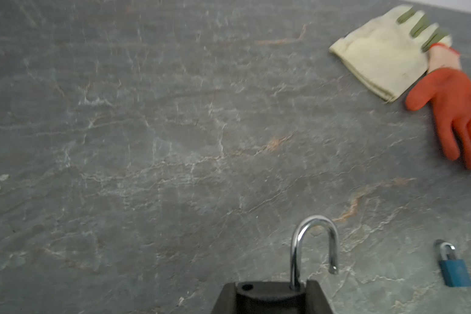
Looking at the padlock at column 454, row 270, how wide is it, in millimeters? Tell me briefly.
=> The padlock at column 454, row 270 has a width of 25 millimeters.
